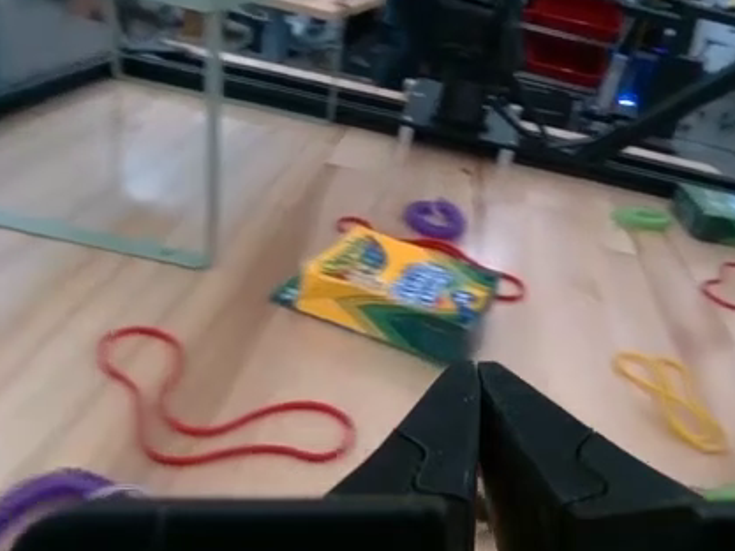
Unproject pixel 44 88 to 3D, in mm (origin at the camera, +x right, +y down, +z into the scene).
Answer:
(-280, -163, 532)

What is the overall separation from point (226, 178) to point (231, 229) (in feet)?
0.268

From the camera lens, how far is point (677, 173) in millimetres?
608

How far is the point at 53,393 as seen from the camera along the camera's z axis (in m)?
0.251

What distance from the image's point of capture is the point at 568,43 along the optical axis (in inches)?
138.29

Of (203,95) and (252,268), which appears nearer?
(252,268)

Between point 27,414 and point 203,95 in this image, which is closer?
point 27,414

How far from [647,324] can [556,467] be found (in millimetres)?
347

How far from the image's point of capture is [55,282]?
0.315 metres

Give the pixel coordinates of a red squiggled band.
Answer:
(214,430)

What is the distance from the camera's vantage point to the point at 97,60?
23.78 inches

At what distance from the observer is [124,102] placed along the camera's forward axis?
0.566 meters

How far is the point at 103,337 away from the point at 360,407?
127mm

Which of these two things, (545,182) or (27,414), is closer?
(27,414)

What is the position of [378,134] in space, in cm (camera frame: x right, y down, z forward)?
(1.3, -14.7, 60.4)

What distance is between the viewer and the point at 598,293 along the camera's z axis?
0.392 m

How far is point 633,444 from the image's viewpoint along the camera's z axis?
0.268 meters

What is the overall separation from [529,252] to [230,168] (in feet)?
0.813
